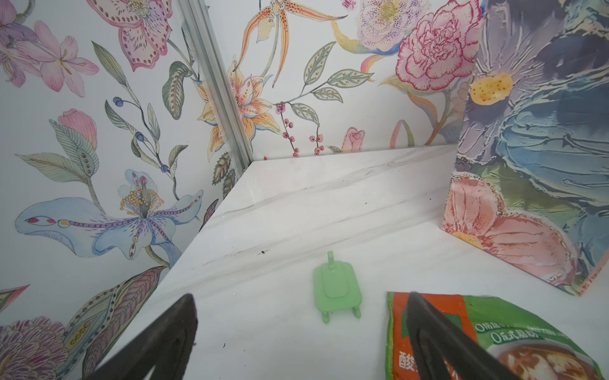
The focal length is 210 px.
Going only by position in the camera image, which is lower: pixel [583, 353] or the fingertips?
Pixel [583, 353].

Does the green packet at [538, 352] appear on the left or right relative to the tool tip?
Right.

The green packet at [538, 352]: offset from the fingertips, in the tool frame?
Right by 159 millimetres, down by 70 millimetres and forward by 17 millimetres.

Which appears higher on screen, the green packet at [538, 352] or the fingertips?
The fingertips.

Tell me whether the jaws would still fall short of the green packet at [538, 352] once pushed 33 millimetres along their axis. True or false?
False.

